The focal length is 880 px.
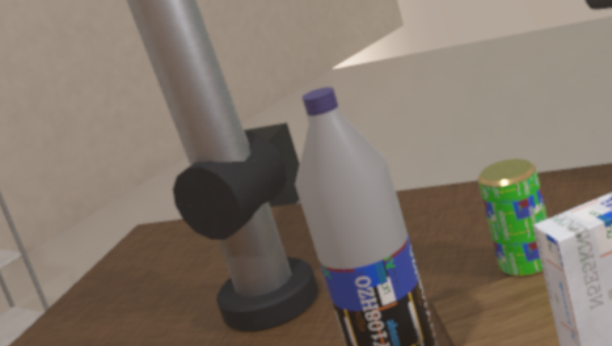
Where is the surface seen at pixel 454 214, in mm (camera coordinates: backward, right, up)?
(-1218, 205, -57)

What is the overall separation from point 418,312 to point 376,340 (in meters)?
0.05

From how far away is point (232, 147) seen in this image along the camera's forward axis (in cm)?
102.9

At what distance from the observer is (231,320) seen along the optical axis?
1.09 metres

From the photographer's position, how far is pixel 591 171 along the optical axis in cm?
121.7

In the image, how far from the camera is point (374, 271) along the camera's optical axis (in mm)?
808

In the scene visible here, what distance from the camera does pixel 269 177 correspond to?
1.06 meters

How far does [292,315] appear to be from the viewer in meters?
1.07

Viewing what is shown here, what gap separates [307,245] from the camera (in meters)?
1.26

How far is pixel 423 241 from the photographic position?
116.8 centimetres

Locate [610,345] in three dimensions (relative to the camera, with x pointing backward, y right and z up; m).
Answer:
(-0.731, 0.252, -0.143)
